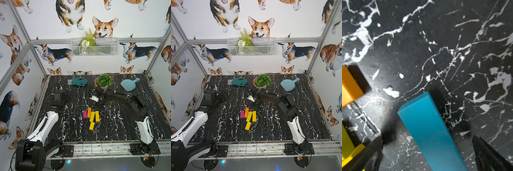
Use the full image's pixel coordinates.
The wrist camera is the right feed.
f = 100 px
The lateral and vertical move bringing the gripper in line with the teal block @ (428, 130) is 0.0cm to the left and 2.1cm up.
